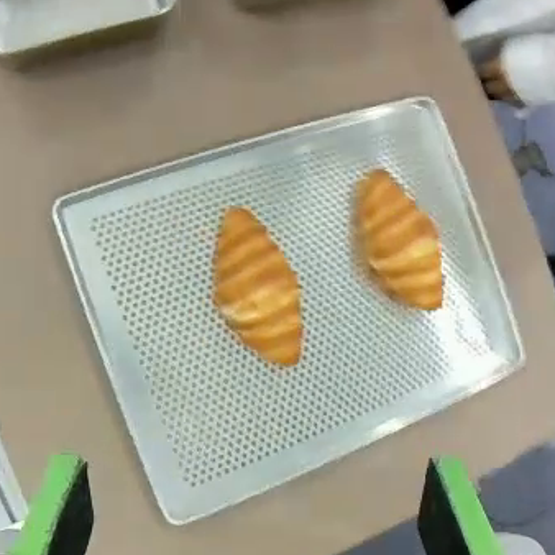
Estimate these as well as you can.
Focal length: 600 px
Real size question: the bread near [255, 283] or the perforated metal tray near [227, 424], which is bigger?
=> the perforated metal tray
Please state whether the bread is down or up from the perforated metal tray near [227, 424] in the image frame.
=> up
